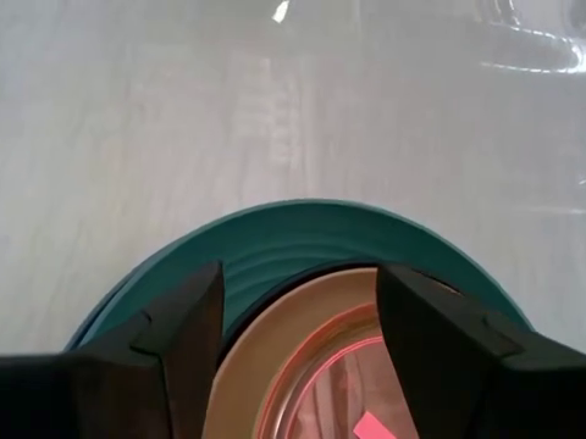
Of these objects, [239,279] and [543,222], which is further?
[543,222]

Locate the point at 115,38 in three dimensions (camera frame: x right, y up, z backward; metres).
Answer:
(-0.123, 0.125, -0.263)

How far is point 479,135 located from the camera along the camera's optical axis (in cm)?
32.2

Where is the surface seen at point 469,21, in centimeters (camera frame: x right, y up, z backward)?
(16.0, 18.0, -37.0)

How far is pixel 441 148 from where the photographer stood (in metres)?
0.31

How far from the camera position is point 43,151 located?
22.3 centimetres

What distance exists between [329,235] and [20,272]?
167 mm

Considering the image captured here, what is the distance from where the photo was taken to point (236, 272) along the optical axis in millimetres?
202

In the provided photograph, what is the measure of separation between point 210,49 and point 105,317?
0.20 metres

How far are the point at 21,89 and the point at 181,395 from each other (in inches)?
9.84

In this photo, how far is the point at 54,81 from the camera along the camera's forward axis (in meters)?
0.24

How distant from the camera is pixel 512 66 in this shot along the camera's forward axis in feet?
1.19

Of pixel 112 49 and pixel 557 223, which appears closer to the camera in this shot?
pixel 112 49

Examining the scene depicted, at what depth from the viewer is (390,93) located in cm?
31.3

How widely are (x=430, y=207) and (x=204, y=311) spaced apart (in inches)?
9.33

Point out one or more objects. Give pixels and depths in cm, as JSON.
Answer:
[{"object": "orange-tan plate", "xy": [283, 342], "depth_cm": 18.5}]

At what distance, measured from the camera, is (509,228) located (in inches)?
11.73

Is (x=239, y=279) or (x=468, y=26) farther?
(x=468, y=26)
